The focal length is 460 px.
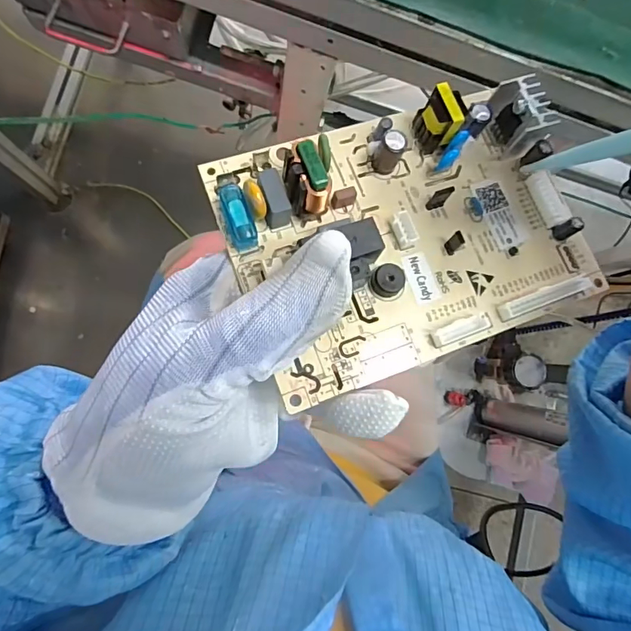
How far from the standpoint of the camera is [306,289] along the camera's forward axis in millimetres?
137

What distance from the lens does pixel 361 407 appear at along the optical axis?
0.522 feet

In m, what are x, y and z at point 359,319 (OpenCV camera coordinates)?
(0.017, 0.002, 0.171)

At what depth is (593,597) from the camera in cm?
23.5

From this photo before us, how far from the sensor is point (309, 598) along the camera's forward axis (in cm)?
18.8

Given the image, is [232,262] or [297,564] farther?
[297,564]

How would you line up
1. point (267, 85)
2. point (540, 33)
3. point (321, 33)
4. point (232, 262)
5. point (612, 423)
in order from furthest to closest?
point (267, 85)
point (321, 33)
point (540, 33)
point (612, 423)
point (232, 262)

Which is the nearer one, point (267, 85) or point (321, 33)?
point (321, 33)

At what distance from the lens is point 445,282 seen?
178mm

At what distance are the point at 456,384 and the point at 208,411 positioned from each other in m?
0.528

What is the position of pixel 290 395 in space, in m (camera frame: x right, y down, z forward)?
(-0.009, 0.028, 0.161)

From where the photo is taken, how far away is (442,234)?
0.183m

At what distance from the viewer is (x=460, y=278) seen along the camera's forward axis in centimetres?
17.9

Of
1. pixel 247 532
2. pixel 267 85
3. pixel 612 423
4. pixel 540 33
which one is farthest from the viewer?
pixel 267 85

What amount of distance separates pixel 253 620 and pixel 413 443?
1.123ft

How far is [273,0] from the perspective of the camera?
0.313m

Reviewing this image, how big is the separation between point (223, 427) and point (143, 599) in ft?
0.301

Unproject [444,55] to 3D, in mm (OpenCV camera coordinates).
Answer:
(92, -184, 321)

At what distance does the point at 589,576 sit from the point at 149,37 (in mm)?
490

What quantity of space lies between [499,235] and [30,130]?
95.8cm

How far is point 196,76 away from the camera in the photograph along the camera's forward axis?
0.432 m

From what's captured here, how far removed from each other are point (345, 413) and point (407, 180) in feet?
0.317
